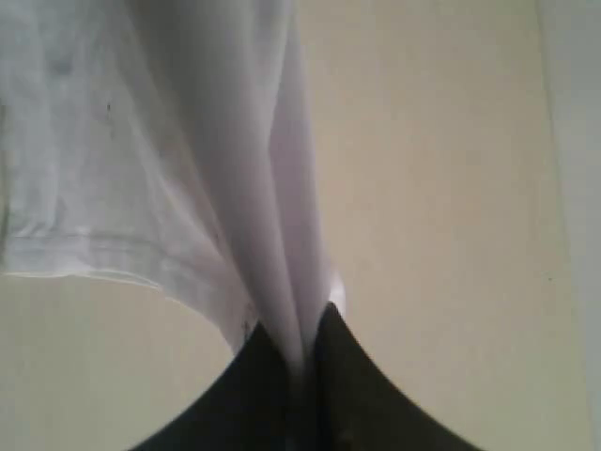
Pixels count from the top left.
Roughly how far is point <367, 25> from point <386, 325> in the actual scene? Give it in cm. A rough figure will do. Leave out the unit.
23
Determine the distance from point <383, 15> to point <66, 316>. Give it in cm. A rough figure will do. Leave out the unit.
30
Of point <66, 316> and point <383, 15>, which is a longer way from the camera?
point <383, 15>
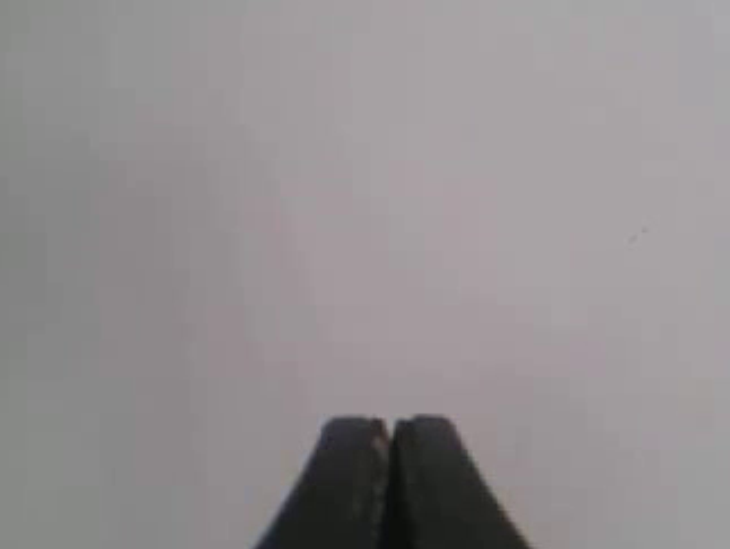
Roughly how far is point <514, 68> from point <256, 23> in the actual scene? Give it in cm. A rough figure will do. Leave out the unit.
8
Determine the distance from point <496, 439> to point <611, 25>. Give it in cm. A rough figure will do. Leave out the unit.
12
